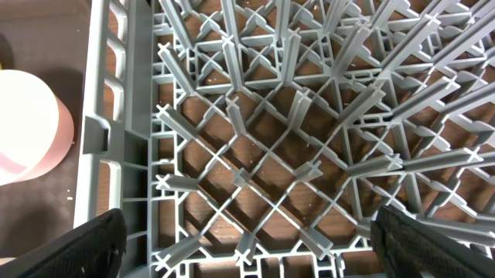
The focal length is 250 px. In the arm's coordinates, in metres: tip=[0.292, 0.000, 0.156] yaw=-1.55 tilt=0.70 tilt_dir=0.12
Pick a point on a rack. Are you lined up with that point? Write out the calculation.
Rack: at (116, 92)
Where the gripper would land if it went straight down: (258, 215)
Offset right in the picture ≈ -0.126 m
Offset up in the picture ≈ 0.108 m
Picture right, in the arm's axes = (cos(yaw), sin(yaw)) = (cos(-1.55), sin(-1.55)) = (0.021, -1.000)
Picture up, in the arm's axes = (-sin(yaw), cos(yaw)) = (1.000, 0.021)
Move = offset right × picture right + offset up × picture up = -0.126 × (0.021, -1.000) + 0.108 × (1.000, 0.021) = (0.105, 0.128) m
New position = tip + move = (0.292, 0.000) + (0.105, 0.128) = (0.397, 0.128) m
Length of the move = √(0.105² + 0.128²) = 0.166 m
Lined up (within 0.02 m)? 0.166 ≥ 0.02, so no
